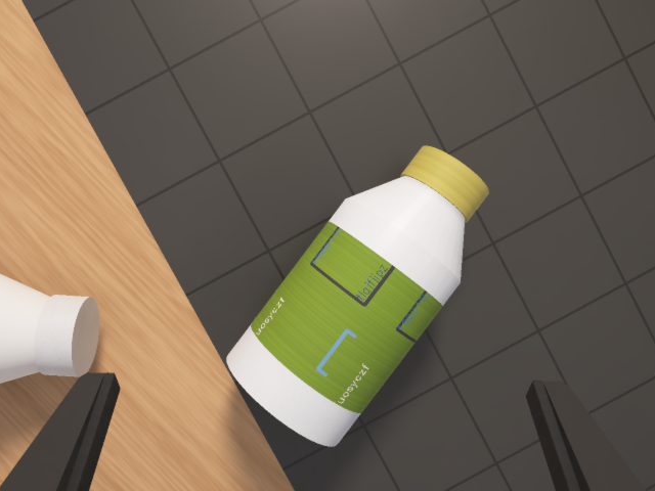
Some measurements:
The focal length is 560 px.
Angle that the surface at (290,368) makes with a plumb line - 70°
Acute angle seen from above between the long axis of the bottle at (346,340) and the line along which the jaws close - 54°
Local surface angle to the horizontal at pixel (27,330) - 25°
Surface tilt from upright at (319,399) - 79°
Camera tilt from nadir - 5°
